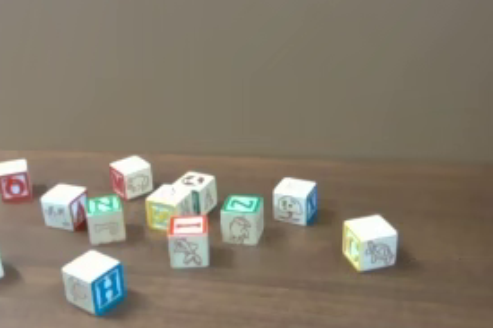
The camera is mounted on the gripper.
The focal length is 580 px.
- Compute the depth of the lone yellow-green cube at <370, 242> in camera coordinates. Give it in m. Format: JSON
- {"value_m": 0.43}
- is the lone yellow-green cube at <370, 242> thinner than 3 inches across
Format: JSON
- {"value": true}
